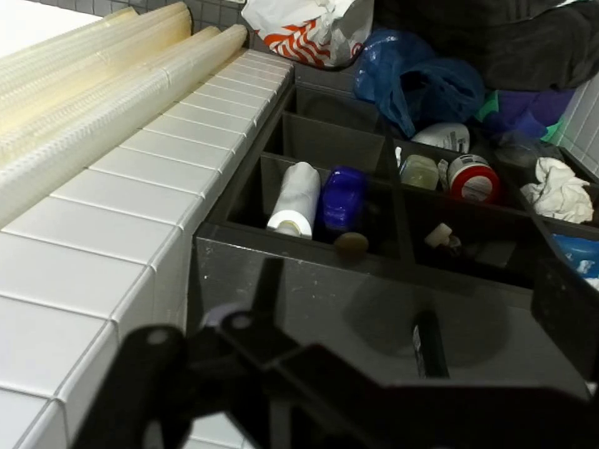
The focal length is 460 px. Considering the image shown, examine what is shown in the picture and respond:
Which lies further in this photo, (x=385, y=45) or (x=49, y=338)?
(x=385, y=45)

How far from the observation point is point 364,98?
4.093 feet

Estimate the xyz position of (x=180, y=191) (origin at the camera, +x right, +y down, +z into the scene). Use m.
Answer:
(-0.144, -0.040, 0.563)

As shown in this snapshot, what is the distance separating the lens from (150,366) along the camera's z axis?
98 mm

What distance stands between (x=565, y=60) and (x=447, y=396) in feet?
4.400

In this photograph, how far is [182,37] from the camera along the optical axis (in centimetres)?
126.1

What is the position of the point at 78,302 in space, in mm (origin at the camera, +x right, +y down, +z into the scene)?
(-176, 63, 378)

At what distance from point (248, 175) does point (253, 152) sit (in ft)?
0.306

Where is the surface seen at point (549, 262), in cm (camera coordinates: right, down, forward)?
(8.4, 1.3, 14.9)

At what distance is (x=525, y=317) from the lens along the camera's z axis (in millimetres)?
539

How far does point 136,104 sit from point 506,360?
24.85 inches

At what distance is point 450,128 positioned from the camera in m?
1.171

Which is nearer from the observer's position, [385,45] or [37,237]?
[37,237]

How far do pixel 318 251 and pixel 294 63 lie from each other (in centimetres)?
93.2

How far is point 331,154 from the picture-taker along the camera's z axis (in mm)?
1056

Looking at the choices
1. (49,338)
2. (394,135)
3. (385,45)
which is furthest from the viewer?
(385,45)

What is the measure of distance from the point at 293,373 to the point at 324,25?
1.086m

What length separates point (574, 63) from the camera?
116.2 centimetres

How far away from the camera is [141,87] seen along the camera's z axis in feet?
2.348

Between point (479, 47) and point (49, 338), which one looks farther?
point (479, 47)

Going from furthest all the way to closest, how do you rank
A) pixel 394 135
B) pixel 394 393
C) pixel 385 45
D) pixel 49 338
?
pixel 385 45
pixel 394 135
pixel 49 338
pixel 394 393

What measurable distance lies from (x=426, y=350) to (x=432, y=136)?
2.483ft

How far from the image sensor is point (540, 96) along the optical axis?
49.72 inches
